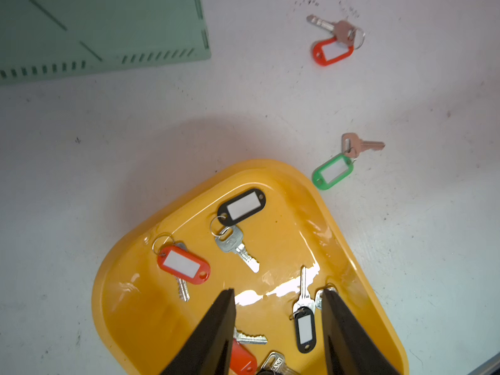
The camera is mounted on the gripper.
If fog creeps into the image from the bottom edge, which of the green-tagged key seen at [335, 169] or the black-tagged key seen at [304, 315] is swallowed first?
the black-tagged key

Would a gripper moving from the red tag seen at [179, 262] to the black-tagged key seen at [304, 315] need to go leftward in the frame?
no

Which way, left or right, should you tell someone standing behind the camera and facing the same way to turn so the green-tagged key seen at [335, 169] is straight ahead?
right

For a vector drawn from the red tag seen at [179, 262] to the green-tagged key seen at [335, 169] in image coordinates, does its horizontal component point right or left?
right

